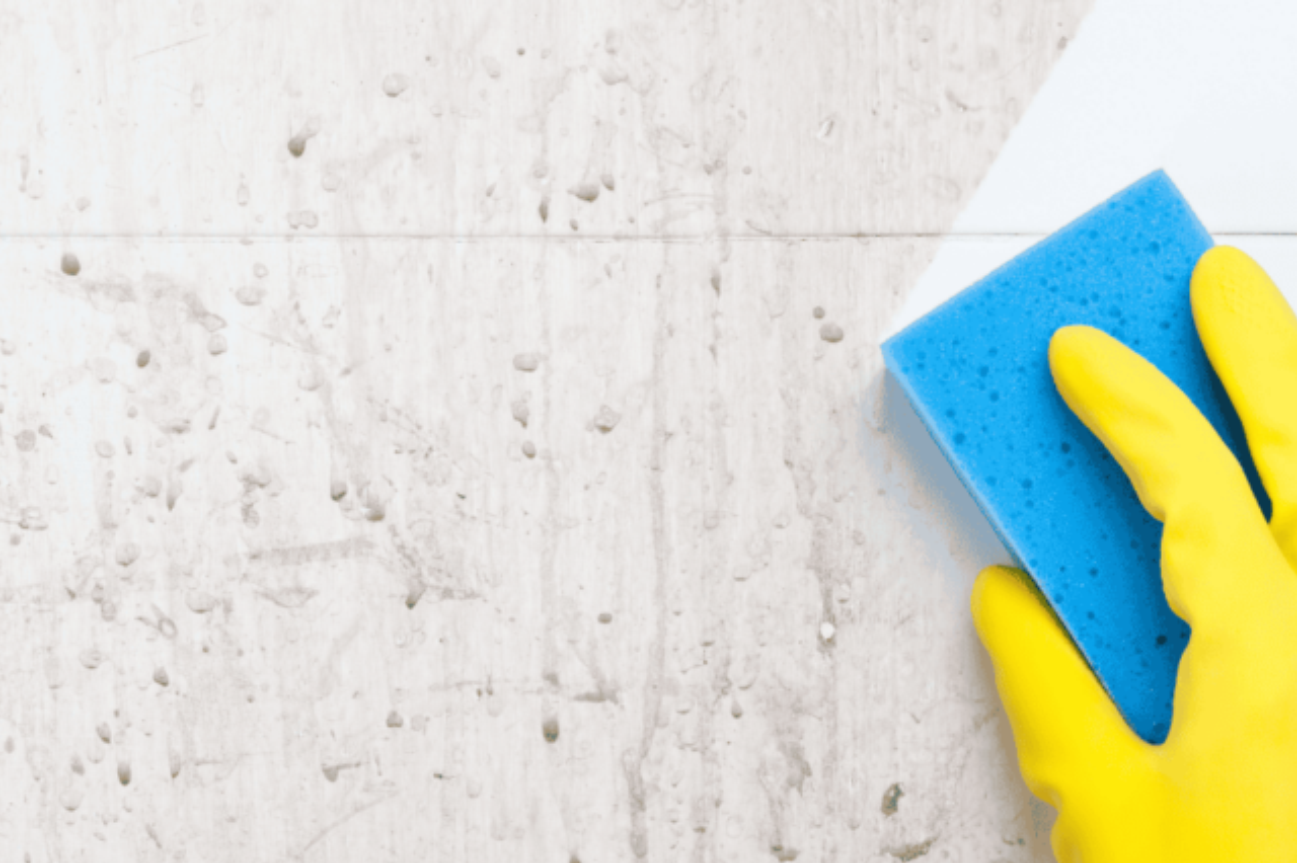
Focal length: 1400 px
Q: With the gripper opened to 3 cm, will the blue sponge fit between the fingers? Reply YES or NO.
A: NO
Q: For this image, determine the depth of the blue sponge. Report lengths in cm. Just the number.
A: 27.8
